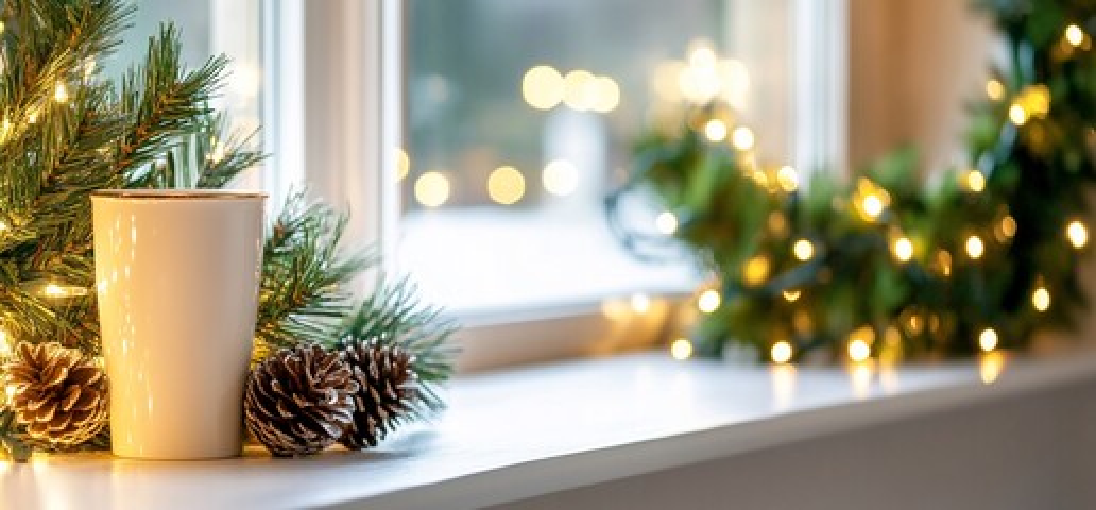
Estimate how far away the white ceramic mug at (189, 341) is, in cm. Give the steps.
Edge pixels: (177, 190), (177, 460)
True size ≈ 16.3 cm
Size in the image = 460 - 190 = 270 px
Focal length ≈ 1720 px
Depth = focal length × true size / size in the image = 1720 × 16.3 / 270 = 103.8 cm
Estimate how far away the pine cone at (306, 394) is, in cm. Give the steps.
Edge pixels: (242, 405), (354, 405)
True size ≈ 6.9 cm
Size in the image = 354 - 242 = 112 px
Depth = focal length × true size / size in the image = 1720 × 6.9 / 112 = 106.0 cm
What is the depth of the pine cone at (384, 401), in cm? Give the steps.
Edge pixels: (376, 339), (376, 446)
True size ≈ 6.9 cm
Size in the image = 446 - 339 = 107 px
Depth = focal length × true size / size in the image = 1720 × 6.9 / 107 = 110.9 cm
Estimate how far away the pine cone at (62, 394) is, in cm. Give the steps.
Edge pixels: (5, 391), (108, 391)
True size ≈ 6.1 cm
Size in the image = 108 - 5 = 103 px
Depth = focal length × true size / size in the image = 1720 × 6.1 / 103 = 101.9 cm
